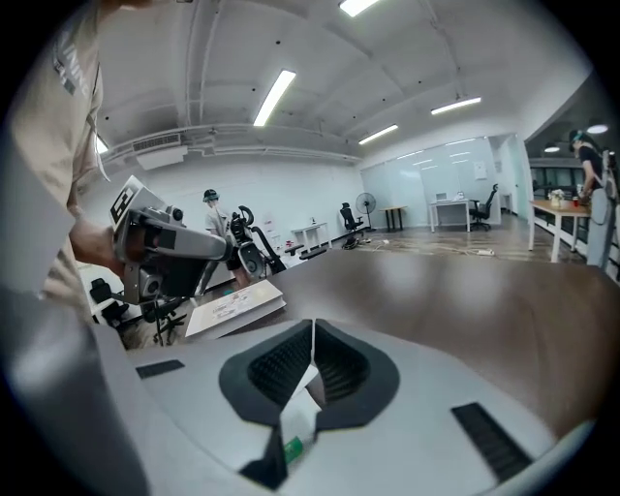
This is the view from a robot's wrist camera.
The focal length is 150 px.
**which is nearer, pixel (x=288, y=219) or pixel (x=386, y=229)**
pixel (x=288, y=219)

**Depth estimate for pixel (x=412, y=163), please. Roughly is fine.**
3.6 m

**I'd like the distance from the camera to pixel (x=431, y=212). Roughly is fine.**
3.1 m

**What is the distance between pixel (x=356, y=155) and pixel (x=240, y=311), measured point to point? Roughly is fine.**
6.2 m

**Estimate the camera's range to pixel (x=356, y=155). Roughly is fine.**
5.0 m

